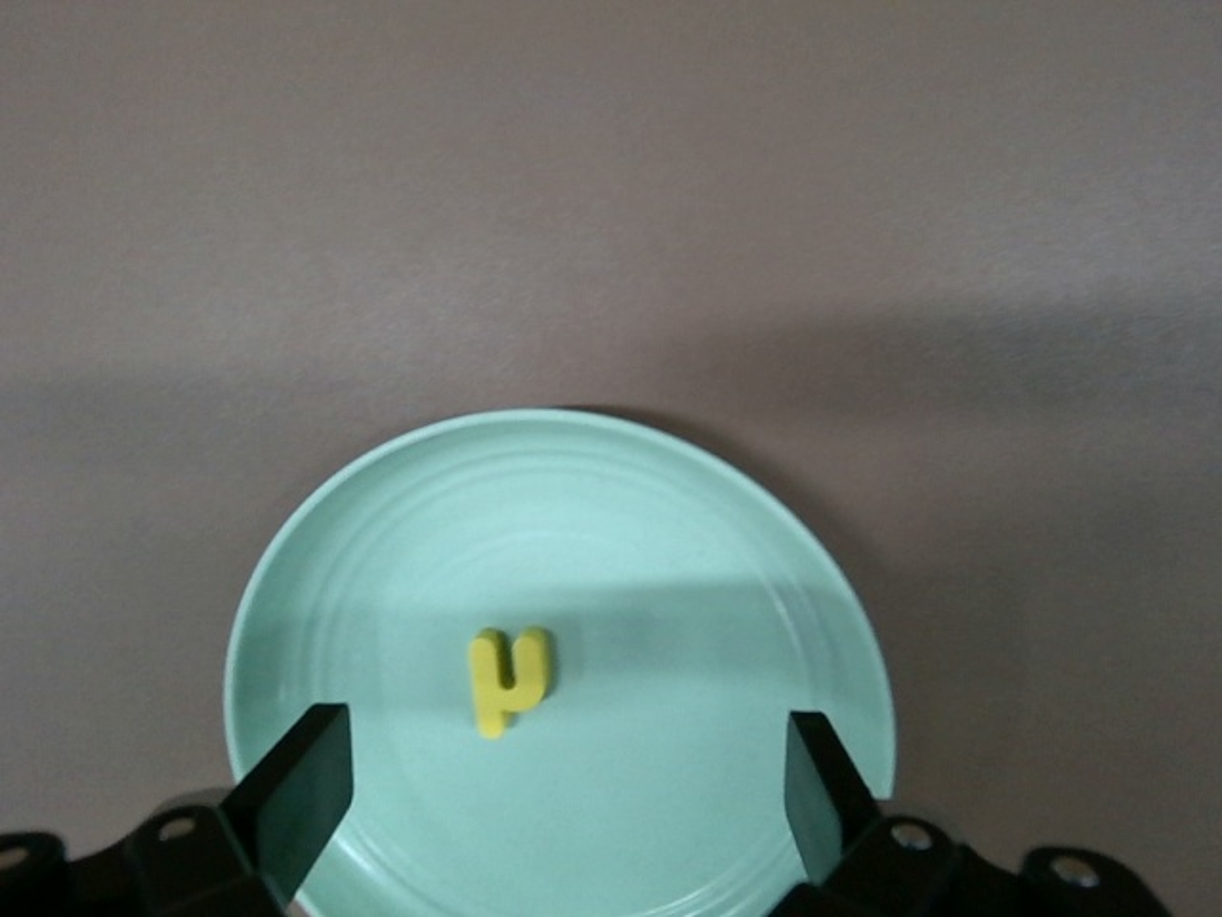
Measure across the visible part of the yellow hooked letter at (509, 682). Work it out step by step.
True span ~ 2.4 cm
Edge pixels: (471, 684), (549, 681)
Apparent span = sqrt((549 - 471)**2 + (684 - 681)**2) = 78 px
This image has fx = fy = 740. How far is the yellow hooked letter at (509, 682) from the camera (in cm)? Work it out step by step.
Distance from the camera = focal length * true span / apparent span = 740 * 2.4 / 78 = 22.8 cm
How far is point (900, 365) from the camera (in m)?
0.21
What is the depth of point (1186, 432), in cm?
21.0
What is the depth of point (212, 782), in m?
0.26
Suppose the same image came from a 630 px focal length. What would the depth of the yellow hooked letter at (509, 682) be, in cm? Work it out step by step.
Distance from the camera = focal length * true span / apparent span = 630 * 2.4 / 78 = 19.4 cm
